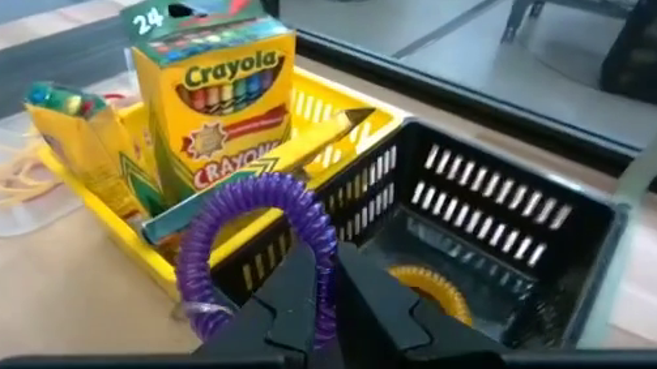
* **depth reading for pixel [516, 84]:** 219 centimeters
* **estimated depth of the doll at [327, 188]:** doll not visible
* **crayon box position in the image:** [218, 94]
